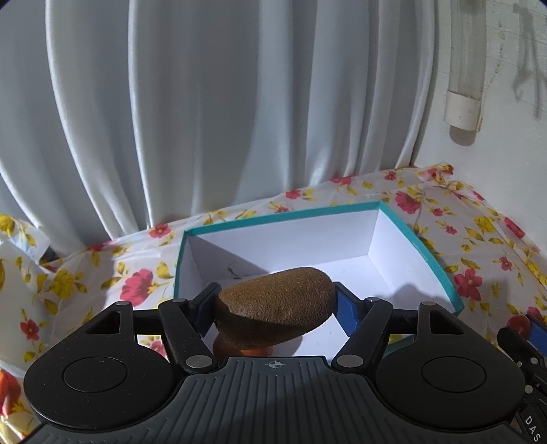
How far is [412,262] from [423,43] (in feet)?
1.909

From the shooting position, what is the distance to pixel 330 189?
0.597 metres

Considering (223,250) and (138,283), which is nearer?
(223,250)

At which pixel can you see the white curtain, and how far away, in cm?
[205, 120], 41.6 cm

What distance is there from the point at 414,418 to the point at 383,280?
0.369 m

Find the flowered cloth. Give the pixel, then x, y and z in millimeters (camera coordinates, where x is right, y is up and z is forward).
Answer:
(137,283), at (-238, -102, 393)

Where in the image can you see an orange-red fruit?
(253, 350)

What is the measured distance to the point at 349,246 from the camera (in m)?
0.401

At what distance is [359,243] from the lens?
1.317ft

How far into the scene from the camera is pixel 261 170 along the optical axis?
0.541 m

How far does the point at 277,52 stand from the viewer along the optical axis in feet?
1.275

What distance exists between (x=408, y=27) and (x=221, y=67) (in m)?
0.489

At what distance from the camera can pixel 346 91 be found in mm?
472

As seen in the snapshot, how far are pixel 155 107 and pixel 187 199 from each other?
7.95 inches

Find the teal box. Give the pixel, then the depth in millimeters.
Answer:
(424,253), 273 millimeters

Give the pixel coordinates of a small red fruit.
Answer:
[518,322]

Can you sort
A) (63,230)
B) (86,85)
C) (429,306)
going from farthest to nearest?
(63,230) → (86,85) → (429,306)

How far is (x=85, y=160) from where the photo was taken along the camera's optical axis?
1.099 feet

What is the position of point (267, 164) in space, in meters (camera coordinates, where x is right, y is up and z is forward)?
(-0.013, 0.130, 0.537)

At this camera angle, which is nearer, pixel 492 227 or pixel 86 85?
pixel 86 85

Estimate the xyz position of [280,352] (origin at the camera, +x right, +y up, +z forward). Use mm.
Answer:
(8, -162, 296)

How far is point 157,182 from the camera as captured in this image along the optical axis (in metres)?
0.432
